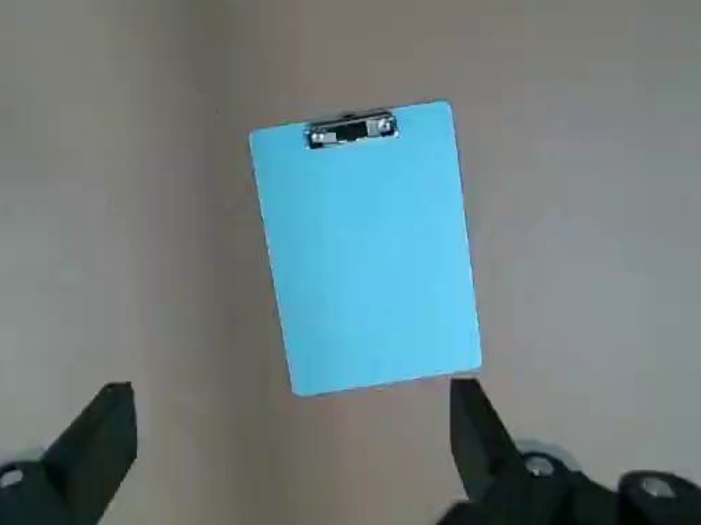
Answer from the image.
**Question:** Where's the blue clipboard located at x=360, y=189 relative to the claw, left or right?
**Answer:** right

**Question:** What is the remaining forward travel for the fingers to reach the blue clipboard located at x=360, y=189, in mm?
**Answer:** 439

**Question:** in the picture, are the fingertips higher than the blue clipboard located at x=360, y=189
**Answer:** no

